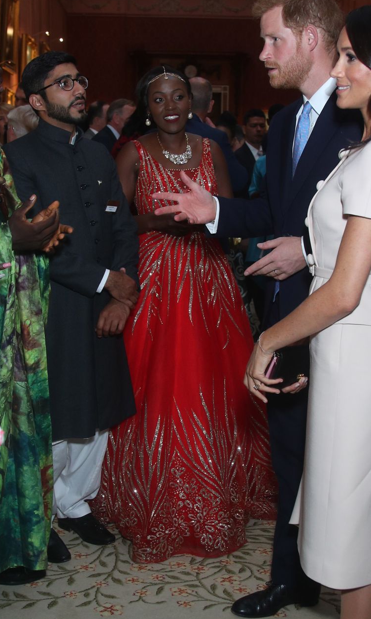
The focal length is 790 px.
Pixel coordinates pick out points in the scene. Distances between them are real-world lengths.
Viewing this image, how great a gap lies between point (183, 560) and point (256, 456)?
64 centimetres

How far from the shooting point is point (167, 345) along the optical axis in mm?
3406

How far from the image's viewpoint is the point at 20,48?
441 inches

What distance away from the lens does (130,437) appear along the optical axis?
336cm

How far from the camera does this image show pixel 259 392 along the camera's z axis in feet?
6.71

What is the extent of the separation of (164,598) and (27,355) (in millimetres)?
1013

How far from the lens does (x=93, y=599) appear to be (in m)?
2.79

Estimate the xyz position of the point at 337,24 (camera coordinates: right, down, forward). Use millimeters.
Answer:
(483, -901, 2537)

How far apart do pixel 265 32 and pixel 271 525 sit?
2107 mm

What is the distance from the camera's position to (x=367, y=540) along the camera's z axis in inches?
74.7

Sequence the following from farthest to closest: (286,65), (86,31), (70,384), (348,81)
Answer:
(86,31) → (70,384) → (286,65) → (348,81)

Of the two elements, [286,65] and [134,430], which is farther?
[134,430]

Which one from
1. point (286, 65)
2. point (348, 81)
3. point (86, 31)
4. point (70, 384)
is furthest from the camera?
point (86, 31)

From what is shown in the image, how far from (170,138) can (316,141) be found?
1.21 meters

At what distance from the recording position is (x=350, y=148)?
6.17ft

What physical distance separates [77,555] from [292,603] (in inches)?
36.5

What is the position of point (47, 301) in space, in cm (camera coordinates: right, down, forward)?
(-52, -3, 295)

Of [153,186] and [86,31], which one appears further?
[86,31]

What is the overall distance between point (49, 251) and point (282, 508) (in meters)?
1.24

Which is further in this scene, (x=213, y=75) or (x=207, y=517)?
(x=213, y=75)

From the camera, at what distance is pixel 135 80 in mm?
18515

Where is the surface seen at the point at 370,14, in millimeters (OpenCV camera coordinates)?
(428, -680, 1849)

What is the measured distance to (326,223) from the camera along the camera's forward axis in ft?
6.36
